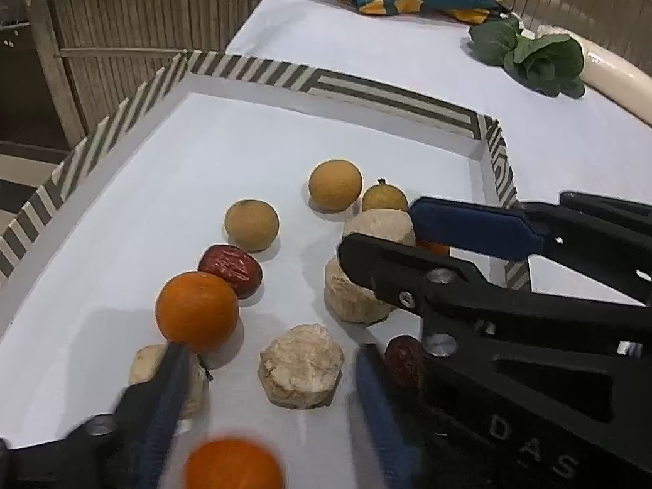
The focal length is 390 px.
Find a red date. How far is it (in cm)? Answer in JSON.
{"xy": [228, 263], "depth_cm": 15.9}
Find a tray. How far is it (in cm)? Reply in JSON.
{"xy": [54, 311], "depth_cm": 16.0}
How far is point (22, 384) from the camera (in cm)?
13.8
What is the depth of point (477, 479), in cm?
5.5
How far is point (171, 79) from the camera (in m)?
0.238
